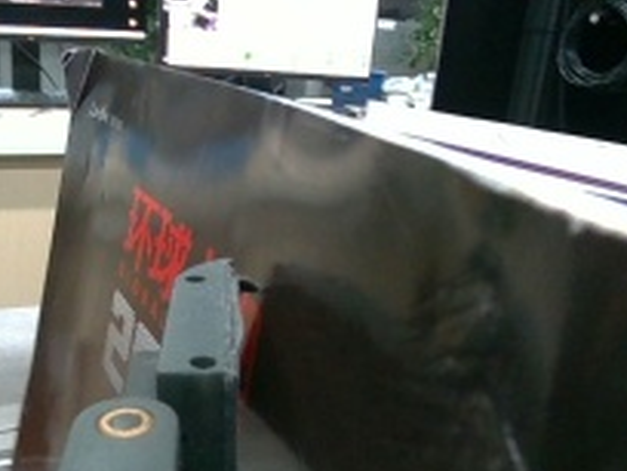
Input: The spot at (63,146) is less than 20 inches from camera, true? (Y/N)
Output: N
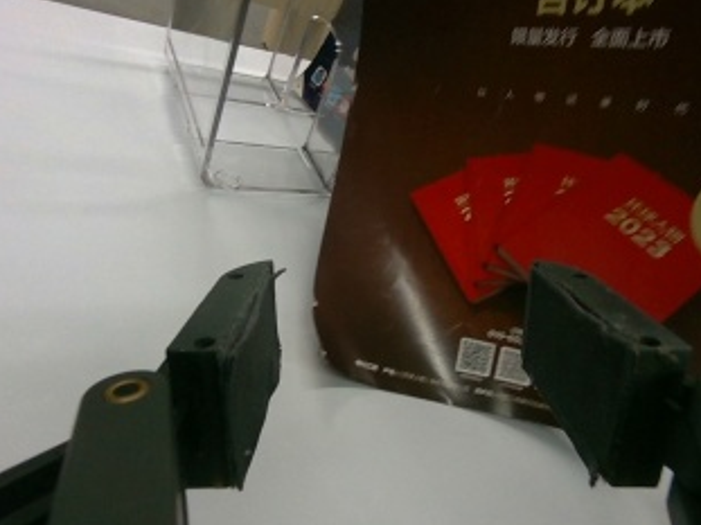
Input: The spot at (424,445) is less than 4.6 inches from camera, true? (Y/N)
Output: N
